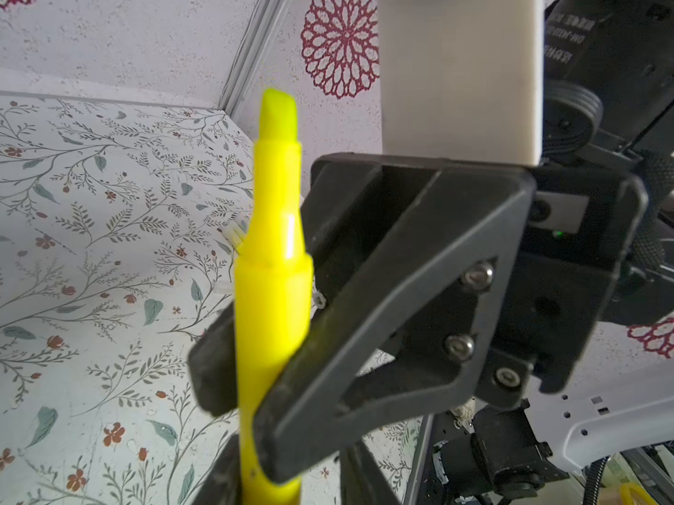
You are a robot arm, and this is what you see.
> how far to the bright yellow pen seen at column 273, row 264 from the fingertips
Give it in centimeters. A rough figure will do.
6 cm
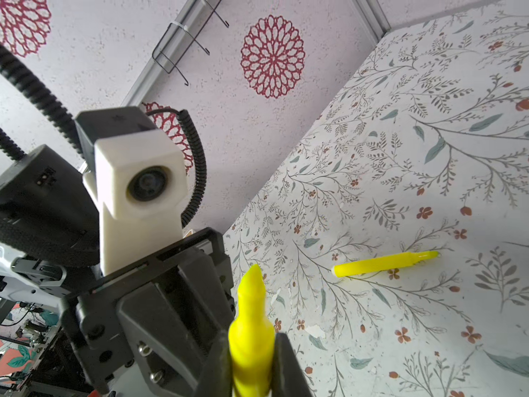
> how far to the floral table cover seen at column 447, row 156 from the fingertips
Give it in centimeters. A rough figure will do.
35 cm
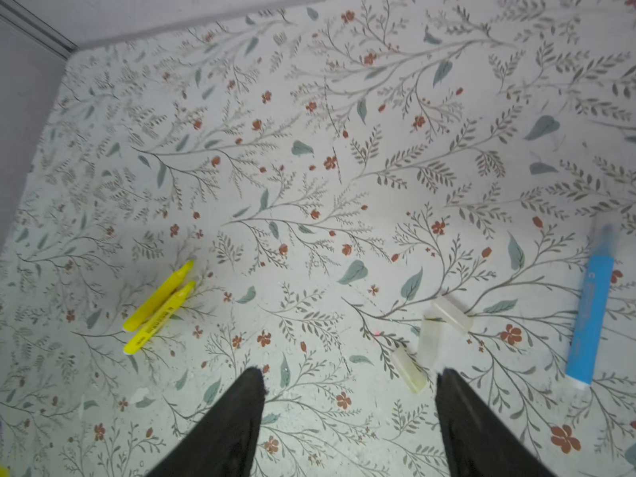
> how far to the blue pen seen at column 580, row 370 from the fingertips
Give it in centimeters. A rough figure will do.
21 cm
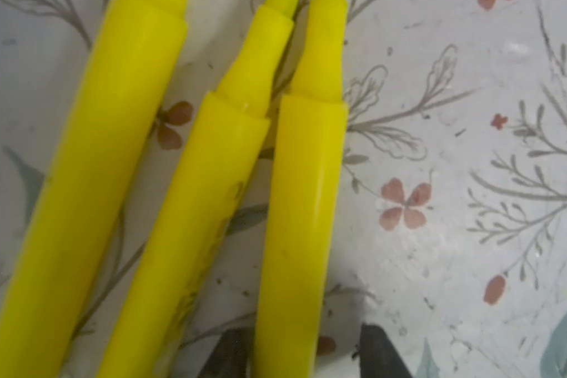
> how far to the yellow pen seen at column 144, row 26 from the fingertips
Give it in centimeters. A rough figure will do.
8 cm
